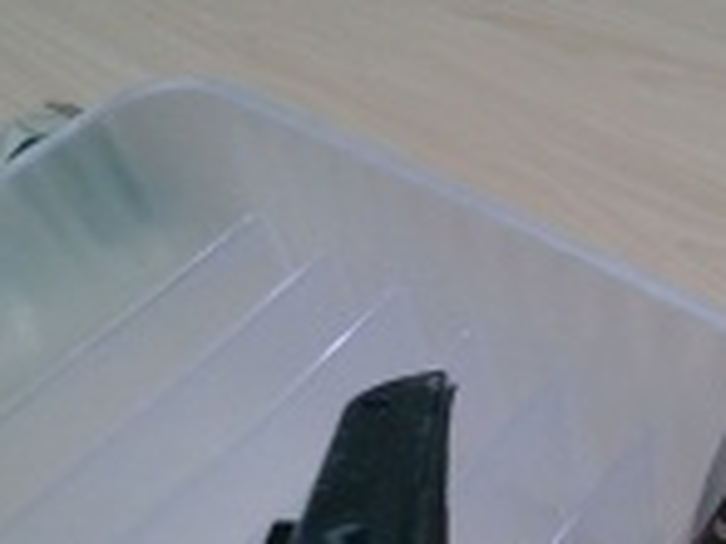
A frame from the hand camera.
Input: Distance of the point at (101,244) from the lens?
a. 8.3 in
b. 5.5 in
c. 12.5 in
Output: c.
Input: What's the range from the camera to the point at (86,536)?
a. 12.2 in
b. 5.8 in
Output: a.
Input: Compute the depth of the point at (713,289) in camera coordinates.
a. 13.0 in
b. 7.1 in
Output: a.
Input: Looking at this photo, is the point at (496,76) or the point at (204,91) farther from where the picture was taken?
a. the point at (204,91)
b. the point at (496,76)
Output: b.
